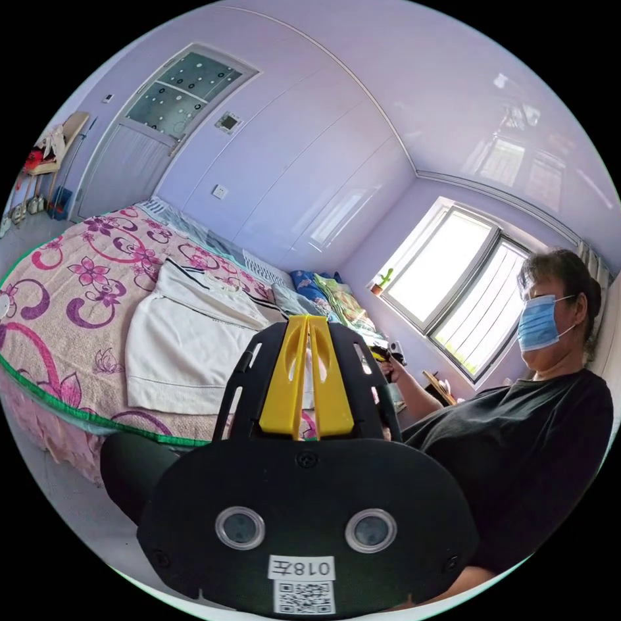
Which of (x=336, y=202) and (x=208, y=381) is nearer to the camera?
(x=208, y=381)

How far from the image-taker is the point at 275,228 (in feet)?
6.791

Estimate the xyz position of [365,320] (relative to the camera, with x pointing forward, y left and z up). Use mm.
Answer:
(1831, -561, -101)

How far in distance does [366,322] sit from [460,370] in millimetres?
1152

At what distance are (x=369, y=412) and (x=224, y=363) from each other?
561 mm

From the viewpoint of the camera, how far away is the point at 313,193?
199.2cm

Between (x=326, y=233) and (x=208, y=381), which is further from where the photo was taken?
(x=326, y=233)

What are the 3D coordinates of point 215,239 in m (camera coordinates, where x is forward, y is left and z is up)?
(1.593, 0.927, 0.695)

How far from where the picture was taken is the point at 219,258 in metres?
1.250

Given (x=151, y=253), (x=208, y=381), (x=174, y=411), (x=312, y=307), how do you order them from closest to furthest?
(x=174, y=411)
(x=208, y=381)
(x=151, y=253)
(x=312, y=307)

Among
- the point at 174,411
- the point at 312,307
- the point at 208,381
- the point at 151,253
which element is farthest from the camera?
the point at 312,307

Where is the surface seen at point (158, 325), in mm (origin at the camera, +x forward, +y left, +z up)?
(414, 429, -38)

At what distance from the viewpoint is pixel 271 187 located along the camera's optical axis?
1769 millimetres

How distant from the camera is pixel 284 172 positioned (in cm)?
171.1

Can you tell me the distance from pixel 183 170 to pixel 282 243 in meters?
1.428

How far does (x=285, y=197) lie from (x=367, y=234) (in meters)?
1.398

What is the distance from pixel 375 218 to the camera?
8.355 ft

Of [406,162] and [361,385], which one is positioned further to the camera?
[406,162]

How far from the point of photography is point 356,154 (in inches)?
72.17

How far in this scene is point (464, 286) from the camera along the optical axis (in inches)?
65.28

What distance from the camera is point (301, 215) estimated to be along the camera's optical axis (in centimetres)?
210.4

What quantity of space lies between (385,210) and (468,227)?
1.275 meters

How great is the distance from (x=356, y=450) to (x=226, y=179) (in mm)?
2216
